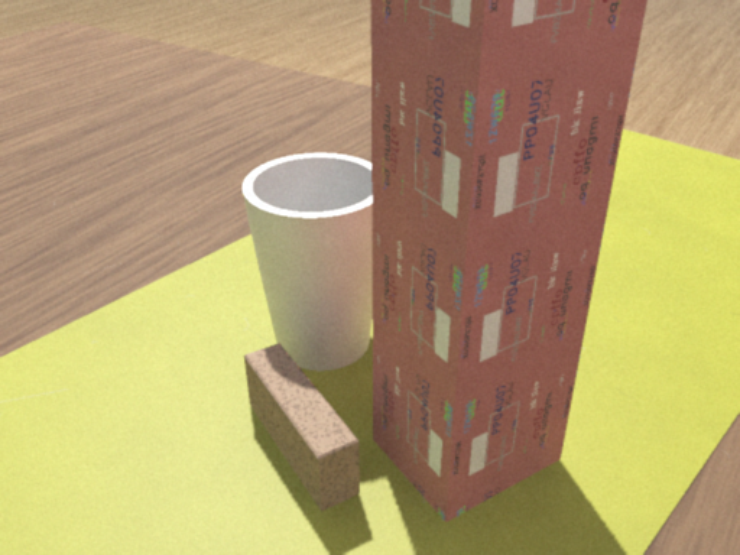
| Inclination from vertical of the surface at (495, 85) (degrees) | 0 |
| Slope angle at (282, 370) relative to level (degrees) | 0 |
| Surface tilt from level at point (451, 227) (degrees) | 90 |
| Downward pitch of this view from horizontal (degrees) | 33 |
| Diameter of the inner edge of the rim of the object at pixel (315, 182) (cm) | 5 |
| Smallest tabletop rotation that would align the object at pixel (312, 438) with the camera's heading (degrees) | 31 |
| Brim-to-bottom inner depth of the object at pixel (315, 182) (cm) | 8 |
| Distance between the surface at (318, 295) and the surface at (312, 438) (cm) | 7 |
